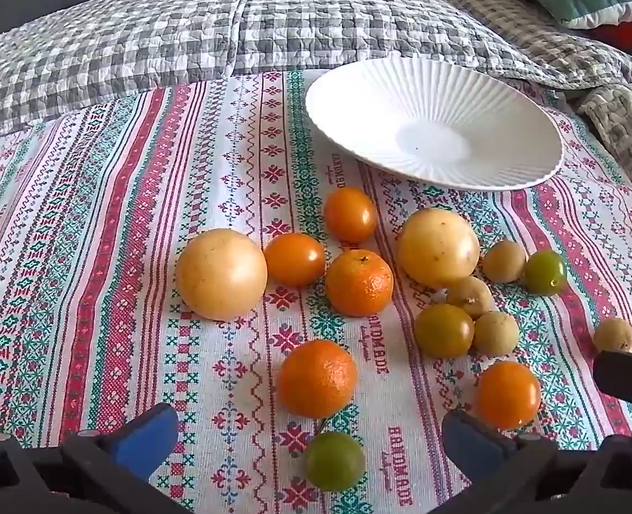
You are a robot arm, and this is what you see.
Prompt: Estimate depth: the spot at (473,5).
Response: approximately 624 millimeters

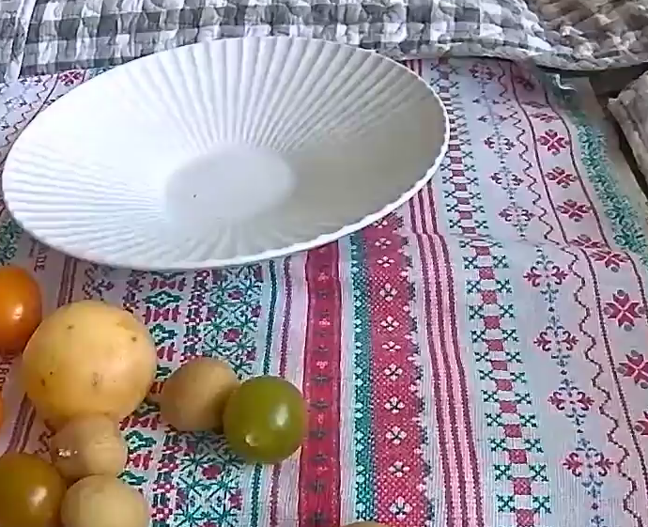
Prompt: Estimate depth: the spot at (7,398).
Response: approximately 259 millimeters

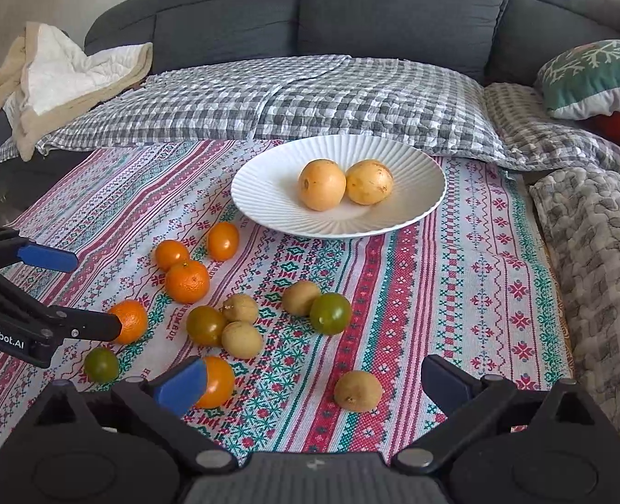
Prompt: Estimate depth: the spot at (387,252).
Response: approximately 285 millimeters

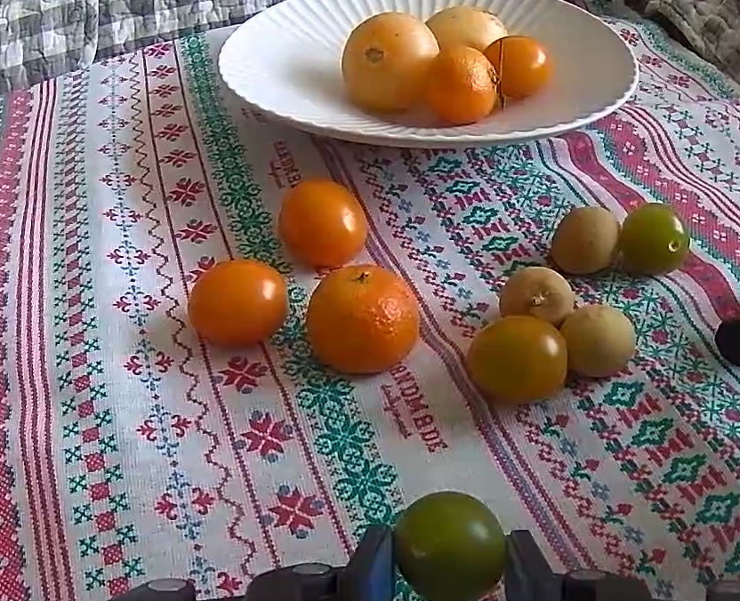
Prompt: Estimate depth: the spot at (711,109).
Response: approximately 328 millimeters

